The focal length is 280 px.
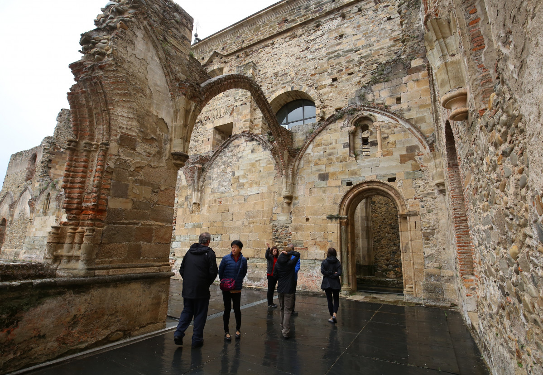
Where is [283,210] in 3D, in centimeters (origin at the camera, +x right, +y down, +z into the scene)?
(36, 72, 875)

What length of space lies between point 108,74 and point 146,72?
67 cm

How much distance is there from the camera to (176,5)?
5.45m

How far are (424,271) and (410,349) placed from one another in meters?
3.34

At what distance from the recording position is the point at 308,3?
505 inches

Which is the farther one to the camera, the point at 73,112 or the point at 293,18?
the point at 293,18

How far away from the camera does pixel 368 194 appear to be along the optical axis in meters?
8.00

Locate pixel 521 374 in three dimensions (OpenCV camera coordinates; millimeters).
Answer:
(1688, 1264, 1916)

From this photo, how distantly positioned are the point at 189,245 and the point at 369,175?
265 inches

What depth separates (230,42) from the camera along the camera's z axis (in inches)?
593

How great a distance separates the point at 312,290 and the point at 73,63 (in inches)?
280

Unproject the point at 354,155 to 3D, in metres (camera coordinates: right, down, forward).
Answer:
(2.32, -0.91, 7.94)

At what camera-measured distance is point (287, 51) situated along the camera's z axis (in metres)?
12.9

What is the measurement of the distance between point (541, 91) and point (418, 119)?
654 centimetres

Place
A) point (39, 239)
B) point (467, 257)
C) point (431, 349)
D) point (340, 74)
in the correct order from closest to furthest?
1. point (431, 349)
2. point (467, 257)
3. point (340, 74)
4. point (39, 239)

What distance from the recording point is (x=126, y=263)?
13.2ft

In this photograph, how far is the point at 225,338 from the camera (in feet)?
12.7

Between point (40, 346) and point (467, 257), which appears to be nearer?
point (40, 346)

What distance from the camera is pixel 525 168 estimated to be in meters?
1.66

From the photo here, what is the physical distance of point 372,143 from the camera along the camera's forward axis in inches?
307

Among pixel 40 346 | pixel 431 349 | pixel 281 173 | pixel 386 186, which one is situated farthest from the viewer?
pixel 281 173

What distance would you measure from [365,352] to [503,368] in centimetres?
151

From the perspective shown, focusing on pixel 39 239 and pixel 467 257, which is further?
pixel 39 239
